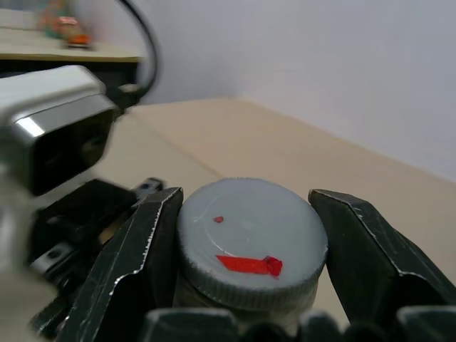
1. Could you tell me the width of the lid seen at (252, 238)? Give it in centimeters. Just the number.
4.2
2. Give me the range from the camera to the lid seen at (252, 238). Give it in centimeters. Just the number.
8.0
